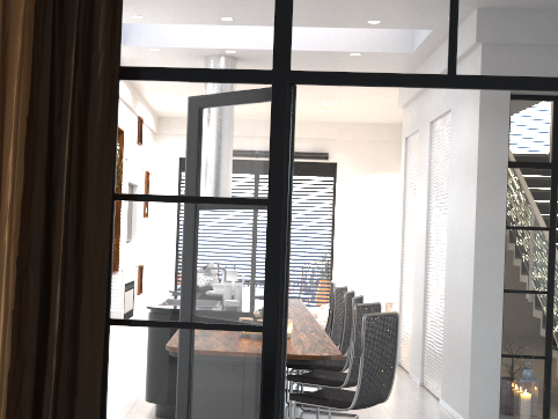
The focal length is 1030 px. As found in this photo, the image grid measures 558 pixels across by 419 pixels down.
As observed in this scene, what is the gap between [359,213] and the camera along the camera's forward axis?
55.1 feet

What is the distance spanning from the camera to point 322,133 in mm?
16739

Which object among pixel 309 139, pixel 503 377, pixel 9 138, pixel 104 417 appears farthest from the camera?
pixel 309 139

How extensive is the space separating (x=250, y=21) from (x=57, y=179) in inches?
41.3

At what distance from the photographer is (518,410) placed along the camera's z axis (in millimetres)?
8380

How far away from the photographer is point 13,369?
3841 millimetres

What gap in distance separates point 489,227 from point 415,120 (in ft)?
11.6

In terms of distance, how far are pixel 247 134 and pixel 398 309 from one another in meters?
8.50

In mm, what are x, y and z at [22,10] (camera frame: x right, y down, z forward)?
(-984, -764, 3870)

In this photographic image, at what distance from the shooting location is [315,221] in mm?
16958

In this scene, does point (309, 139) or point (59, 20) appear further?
point (309, 139)

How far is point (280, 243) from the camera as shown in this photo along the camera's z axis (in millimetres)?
4174

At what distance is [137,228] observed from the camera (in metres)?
4.17

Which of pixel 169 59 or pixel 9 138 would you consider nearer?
pixel 9 138

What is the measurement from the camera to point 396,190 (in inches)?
661

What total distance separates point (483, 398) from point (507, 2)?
4804 mm

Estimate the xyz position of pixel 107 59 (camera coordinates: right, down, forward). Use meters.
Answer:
(-0.65, -0.57, 3.84)

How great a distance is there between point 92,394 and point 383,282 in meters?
13.2

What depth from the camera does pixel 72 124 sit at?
3.85m

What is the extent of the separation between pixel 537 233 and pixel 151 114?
5.17m

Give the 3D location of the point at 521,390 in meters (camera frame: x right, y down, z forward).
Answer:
(1.90, 1.43, 8.37)

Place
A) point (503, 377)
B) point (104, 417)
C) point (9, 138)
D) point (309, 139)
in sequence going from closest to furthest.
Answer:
point (9, 138) → point (104, 417) → point (503, 377) → point (309, 139)

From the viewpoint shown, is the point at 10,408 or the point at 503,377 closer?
the point at 10,408
